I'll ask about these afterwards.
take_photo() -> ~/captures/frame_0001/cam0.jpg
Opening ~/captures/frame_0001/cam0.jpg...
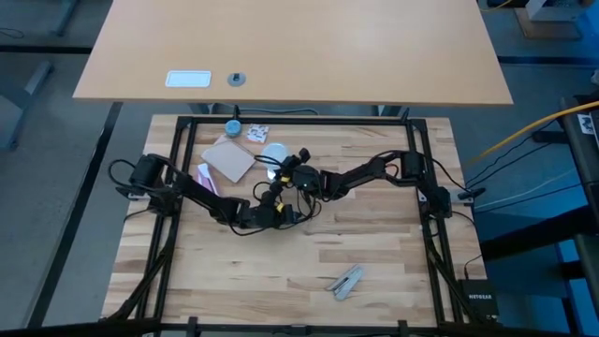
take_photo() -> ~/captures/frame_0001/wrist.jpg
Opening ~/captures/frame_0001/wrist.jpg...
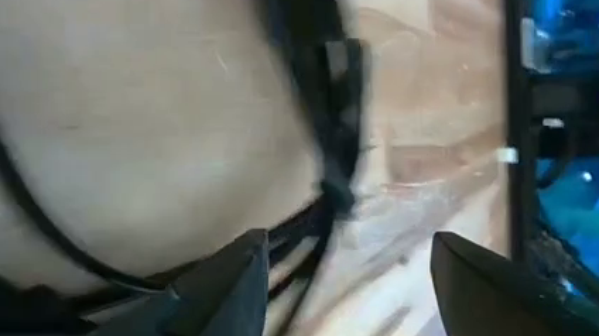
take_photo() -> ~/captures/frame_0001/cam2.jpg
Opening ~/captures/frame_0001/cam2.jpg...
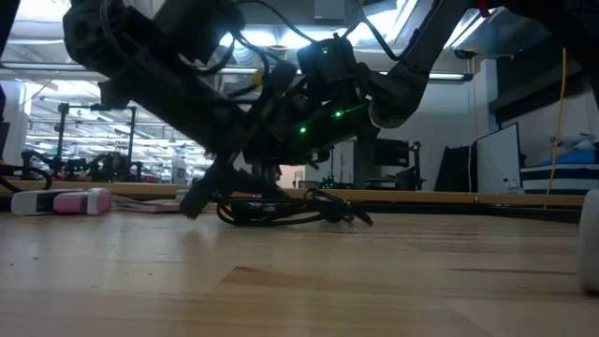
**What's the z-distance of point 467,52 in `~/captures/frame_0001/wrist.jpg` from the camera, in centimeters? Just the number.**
37.6

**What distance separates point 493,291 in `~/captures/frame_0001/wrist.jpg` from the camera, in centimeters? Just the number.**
7.3

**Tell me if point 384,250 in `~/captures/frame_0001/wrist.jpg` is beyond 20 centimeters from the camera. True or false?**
true

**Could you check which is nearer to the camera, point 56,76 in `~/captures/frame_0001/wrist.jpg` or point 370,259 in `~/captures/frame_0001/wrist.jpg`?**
point 56,76 in `~/captures/frame_0001/wrist.jpg`

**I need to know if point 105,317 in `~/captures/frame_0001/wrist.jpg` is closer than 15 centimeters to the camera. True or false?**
true

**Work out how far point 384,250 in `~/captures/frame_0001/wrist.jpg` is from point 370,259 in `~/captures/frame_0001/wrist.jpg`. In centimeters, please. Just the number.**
1.6

